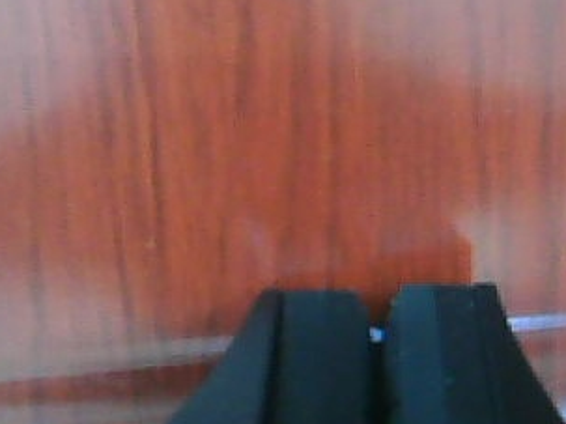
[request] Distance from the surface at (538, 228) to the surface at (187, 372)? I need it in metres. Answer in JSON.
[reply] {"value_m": 0.048}
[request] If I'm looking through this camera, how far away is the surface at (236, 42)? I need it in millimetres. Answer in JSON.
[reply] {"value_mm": 106}
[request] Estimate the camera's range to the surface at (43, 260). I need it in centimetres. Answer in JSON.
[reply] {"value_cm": 11.7}
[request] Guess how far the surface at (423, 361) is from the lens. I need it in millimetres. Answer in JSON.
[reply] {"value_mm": 93}
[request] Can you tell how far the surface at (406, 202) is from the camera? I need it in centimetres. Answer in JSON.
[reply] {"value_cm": 11.4}
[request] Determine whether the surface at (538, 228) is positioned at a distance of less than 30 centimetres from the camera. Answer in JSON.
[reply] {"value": true}
